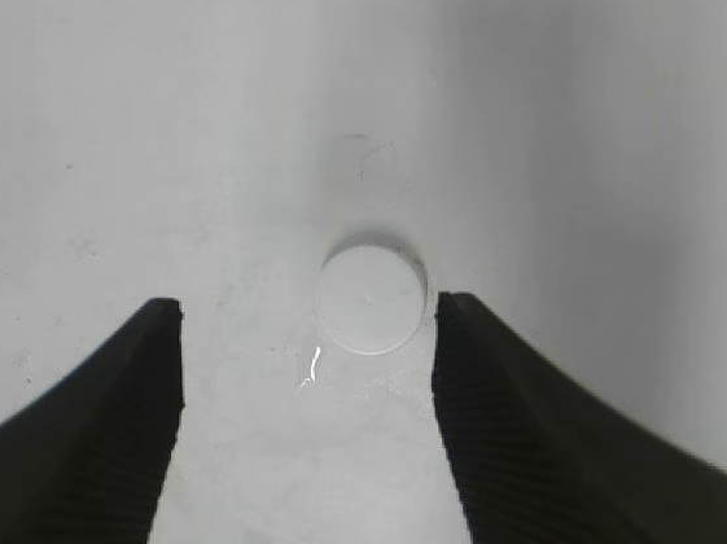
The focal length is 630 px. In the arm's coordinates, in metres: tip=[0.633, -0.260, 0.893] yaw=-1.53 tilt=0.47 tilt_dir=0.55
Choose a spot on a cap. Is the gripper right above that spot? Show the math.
Cap: at (373, 298)
Spot straight below the gripper: (375, 276)
Offset right in the picture ≈ 0.000 m
Offset up in the picture ≈ -0.008 m
Picture right, in the arm's axes = (cos(yaw), sin(yaw)) = (cos(-1.53), sin(-1.53)) = (0.041, -0.999)
Picture up, in the arm's axes = (-sin(yaw), cos(yaw)) = (0.999, 0.041)
Move = offset right * picture right + offset up * picture up = 0.000 * (0.041, -0.999) + (-0.008) * (0.999, 0.041) = (-0.008, 0.000) m
New position = tip + move = (0.633, -0.260) + (-0.008, 0.000) = (0.625, -0.260) m
Distance to move = sqrt((-0.008)^2 + 0.000^2) = 0.008 m
Lined up (within 0.02 m)? 0.008 < 0.02, so yes
